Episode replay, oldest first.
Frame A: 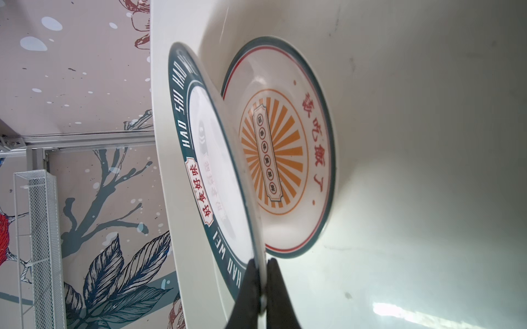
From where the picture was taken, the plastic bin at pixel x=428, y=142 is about 8 cm away.
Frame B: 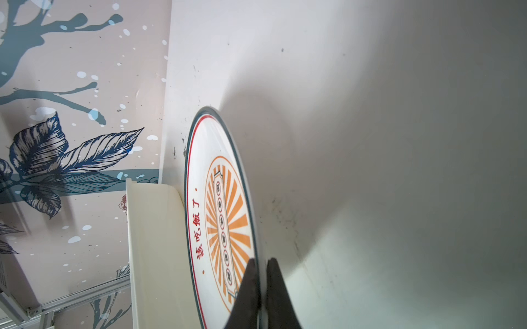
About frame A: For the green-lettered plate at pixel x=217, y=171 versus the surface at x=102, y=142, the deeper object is the surface at x=102, y=142.
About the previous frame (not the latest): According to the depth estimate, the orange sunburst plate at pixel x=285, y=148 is 16 cm from the camera.
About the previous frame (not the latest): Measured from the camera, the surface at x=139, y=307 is 58 cm away.
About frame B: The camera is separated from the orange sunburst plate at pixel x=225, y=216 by 15 cm.
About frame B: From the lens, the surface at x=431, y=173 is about 7 cm away.
